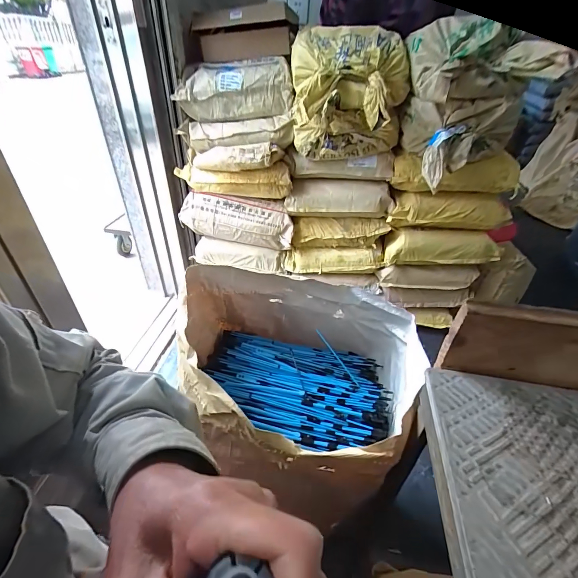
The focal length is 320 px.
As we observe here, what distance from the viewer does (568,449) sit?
316 millimetres

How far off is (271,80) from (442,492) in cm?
127.9

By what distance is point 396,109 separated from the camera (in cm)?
109.3

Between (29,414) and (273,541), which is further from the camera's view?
(29,414)

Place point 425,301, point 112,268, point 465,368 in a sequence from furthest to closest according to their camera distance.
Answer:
point 112,268
point 425,301
point 465,368

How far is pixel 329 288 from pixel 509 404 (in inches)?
13.42

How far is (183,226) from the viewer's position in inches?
54.41

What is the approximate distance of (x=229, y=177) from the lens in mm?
1172

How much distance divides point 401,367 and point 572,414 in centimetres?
26.1

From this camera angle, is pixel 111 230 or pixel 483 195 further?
pixel 111 230

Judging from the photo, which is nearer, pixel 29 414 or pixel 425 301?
pixel 29 414

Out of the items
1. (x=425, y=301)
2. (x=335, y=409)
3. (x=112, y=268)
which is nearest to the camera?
(x=335, y=409)

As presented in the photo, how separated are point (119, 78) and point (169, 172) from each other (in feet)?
1.060

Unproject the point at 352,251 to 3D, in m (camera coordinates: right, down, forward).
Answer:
(0.263, -0.155, 1.329)

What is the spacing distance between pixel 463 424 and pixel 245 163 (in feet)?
3.371

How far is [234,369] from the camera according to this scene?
1.982 feet

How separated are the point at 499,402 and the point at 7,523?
0.421 meters

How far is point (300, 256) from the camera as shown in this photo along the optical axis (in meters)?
1.400

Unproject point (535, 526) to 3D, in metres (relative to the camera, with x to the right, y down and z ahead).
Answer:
(0.202, 0.195, 0.263)

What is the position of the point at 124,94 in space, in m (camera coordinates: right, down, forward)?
(-0.579, -0.682, 1.123)

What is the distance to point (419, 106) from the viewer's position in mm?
982

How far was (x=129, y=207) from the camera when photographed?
1369 millimetres

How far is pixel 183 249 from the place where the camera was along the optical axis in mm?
1435
